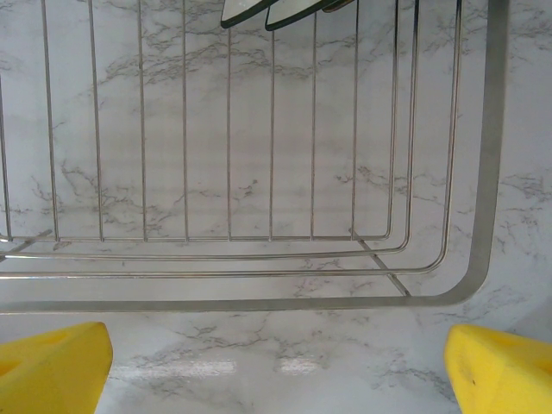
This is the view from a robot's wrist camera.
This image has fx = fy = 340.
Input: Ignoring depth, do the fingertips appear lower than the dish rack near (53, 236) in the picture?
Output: yes
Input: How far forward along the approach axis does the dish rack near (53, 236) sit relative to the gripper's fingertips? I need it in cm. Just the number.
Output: 15.6
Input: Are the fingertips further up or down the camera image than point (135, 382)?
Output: up
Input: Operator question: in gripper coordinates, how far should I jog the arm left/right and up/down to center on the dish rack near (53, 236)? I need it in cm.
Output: left 17.4, down 5.5
